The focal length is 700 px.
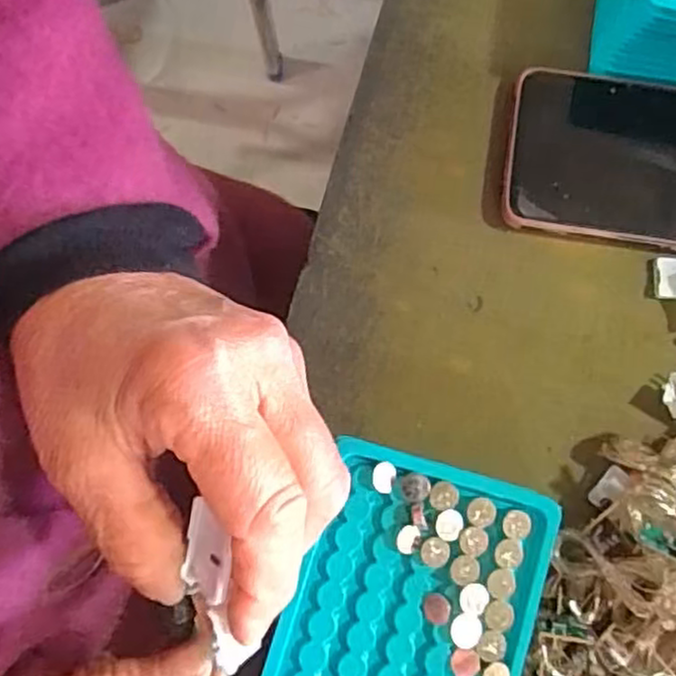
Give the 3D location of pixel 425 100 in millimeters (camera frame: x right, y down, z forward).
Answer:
(43, -115, 330)

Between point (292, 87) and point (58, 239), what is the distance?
908 millimetres

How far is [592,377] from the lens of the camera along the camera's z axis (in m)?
0.312

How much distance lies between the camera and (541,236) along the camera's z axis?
1.043ft

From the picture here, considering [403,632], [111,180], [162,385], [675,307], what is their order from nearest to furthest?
[162,385] < [111,180] < [403,632] < [675,307]

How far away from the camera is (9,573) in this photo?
0.272 m

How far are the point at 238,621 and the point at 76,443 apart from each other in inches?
2.72

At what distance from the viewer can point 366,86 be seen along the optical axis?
0.331 metres

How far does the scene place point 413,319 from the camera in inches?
12.58

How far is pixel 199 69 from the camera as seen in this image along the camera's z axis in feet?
3.487

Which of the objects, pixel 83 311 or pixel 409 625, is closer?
pixel 83 311

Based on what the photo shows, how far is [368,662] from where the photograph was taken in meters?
0.280

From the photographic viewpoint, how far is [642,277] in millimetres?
317

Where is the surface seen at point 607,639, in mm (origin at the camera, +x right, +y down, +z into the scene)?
(107, 119, 275)

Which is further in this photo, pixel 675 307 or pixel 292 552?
pixel 675 307

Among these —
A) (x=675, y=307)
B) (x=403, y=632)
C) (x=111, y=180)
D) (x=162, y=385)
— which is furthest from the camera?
(x=675, y=307)

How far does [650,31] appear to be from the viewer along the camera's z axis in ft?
0.901

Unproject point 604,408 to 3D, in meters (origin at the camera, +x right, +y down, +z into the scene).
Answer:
(0.121, 0.032, 0.310)

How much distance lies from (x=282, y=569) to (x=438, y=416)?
13.2 centimetres

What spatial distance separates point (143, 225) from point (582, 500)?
21.4cm

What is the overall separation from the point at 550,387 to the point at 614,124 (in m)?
0.146

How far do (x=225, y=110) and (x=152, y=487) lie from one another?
0.933 meters

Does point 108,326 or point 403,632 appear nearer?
point 108,326
